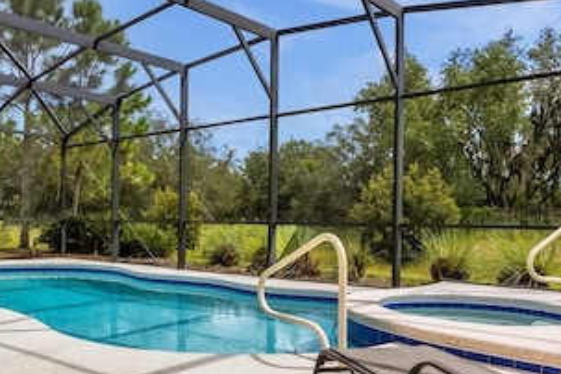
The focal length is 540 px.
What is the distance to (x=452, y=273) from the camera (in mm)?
8629

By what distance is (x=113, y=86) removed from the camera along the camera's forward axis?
12399 millimetres

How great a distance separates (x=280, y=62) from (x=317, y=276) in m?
3.66

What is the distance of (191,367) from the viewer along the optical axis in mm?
3552

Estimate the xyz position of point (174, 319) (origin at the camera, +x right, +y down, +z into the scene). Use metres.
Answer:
(-1.43, 1.78, 6.98)

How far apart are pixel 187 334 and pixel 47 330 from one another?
1.96 metres

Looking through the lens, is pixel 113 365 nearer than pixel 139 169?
Yes

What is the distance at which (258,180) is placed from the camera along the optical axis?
1661cm

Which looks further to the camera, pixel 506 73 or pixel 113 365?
pixel 506 73

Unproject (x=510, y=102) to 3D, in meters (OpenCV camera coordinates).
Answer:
(6.40, -2.32, 16.42)

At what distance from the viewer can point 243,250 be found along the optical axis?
1029 cm

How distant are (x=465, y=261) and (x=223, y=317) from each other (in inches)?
153

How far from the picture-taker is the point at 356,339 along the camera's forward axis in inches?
222

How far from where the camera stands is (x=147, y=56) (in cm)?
926

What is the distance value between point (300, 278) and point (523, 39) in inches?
499

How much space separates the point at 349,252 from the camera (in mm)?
9135

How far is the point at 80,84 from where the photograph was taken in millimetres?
11899

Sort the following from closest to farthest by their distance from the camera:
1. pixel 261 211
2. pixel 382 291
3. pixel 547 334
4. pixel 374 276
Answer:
1. pixel 547 334
2. pixel 382 291
3. pixel 374 276
4. pixel 261 211

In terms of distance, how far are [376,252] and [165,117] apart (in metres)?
12.4

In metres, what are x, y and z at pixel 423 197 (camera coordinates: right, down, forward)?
(2.99, 0.26, 12.04)

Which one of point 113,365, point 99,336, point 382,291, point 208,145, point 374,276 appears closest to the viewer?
point 113,365

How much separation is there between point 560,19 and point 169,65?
12576 millimetres
